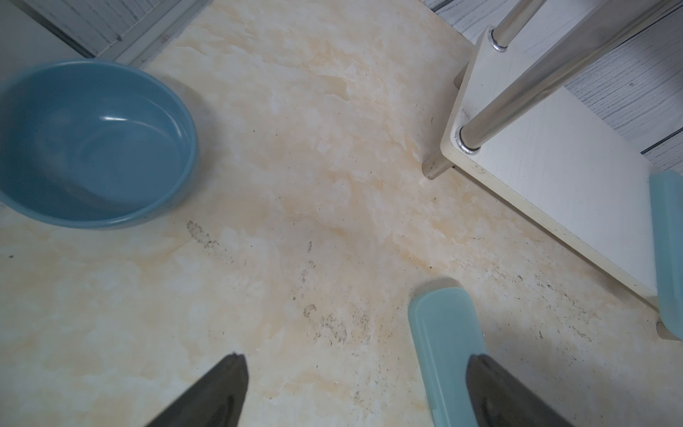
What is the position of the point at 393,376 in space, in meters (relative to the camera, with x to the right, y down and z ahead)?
(0.042, 0.134, 0.229)

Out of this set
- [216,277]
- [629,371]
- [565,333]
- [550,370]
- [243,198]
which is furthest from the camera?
[629,371]

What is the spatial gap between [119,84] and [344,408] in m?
0.304

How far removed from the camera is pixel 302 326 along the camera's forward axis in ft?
0.701

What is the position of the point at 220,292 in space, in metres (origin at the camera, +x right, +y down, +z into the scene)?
(-0.109, 0.052, 0.200)

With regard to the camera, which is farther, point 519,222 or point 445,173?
point 519,222

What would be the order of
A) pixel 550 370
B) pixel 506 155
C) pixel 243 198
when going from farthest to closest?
pixel 550 370 → pixel 506 155 → pixel 243 198

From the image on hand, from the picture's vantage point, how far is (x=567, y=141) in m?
0.294

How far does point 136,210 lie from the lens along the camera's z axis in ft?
0.628

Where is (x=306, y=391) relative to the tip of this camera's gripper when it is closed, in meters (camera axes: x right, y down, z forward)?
(-0.037, 0.081, 0.108)

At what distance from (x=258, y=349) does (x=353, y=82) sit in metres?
0.289

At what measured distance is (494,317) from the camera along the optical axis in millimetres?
281

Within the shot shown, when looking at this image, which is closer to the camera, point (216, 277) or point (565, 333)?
point (216, 277)

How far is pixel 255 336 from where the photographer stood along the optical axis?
20.1cm

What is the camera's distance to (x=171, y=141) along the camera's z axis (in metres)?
0.209

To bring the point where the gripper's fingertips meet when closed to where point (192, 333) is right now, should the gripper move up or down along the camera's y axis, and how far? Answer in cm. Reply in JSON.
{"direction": "down", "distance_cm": 2.9}

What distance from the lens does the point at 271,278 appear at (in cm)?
21.4

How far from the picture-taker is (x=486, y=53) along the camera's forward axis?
28.2 centimetres

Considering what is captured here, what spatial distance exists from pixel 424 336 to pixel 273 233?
0.174 m

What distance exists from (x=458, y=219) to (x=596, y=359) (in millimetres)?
263

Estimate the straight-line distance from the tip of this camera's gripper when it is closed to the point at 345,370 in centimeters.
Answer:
14.1

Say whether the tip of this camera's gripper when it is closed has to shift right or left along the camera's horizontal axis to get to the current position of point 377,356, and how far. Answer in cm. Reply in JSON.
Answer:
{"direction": "right", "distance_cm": 2.6}

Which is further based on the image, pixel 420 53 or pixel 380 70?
pixel 420 53

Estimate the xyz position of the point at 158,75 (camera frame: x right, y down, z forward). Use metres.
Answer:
(-0.179, -0.132, 0.223)

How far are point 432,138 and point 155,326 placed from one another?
33.9 centimetres

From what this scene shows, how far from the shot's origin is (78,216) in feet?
0.546

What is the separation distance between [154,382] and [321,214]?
0.584 ft
